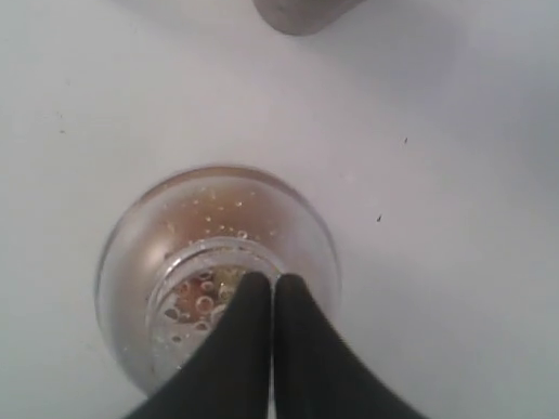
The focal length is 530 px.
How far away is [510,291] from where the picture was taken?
38.1 centimetres

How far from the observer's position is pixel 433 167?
370 millimetres

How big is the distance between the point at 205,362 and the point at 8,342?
0.291 m

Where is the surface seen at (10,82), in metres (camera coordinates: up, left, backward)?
(0.077, 0.164, -0.321)

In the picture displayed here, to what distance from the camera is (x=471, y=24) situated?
373 mm

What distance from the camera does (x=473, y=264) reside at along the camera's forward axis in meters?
0.376

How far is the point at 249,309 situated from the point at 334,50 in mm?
290

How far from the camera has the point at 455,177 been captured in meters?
0.373

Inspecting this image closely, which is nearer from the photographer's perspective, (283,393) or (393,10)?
(283,393)

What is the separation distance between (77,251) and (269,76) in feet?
0.542

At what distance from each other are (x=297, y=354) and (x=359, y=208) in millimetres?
281

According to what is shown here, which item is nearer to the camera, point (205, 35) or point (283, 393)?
point (283, 393)

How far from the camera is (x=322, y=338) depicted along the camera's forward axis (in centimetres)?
9.0

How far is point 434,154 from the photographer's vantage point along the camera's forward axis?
0.370 metres

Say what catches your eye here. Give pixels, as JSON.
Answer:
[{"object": "cup", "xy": [167, 241]}]

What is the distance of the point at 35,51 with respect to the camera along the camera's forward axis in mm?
323

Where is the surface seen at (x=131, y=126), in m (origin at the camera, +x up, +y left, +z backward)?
(0.053, 0.093, -0.334)
